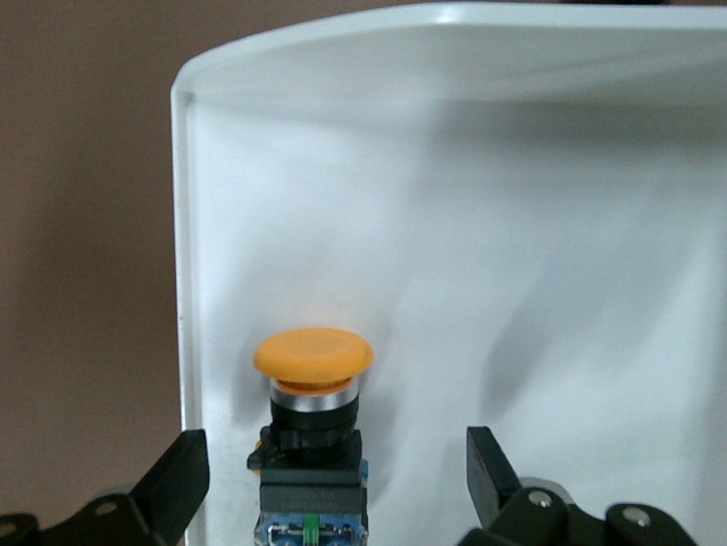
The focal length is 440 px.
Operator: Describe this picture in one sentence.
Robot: A push button with a wide, rounded cap stands between two black gripper fingers, in front of a smooth white tray-like surface with a raised rim.
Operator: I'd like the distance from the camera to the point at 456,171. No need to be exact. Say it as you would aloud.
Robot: One hundred eighty-two millimetres
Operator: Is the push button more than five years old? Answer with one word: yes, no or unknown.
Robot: Unknown
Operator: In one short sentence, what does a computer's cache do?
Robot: It keeps often-used data close at hand so it can be reached faster.
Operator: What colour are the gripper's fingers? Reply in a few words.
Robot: They are black.
